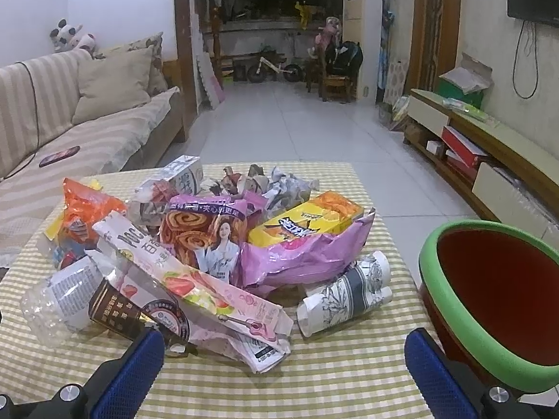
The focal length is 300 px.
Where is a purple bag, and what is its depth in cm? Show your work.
Location: (284, 257)
Opposite edges: (304, 237), (315, 282)
Size in pixels = sqrt((315 - 304)**2 + (282 - 237)**2) = 46 px
Real size ~ 4.0 cm
Depth = focal length * real size / size in pixels = 300 * 4.0 / 46 = 26.1 cm
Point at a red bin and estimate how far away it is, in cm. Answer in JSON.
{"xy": [506, 296], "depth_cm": 35.6}
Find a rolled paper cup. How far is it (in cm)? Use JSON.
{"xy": [345, 296], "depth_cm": 22.3}
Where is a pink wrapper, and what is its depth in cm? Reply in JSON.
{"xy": [207, 296], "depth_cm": 18.6}
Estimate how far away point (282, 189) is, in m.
0.338
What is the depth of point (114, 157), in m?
0.779
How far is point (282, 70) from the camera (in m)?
3.775
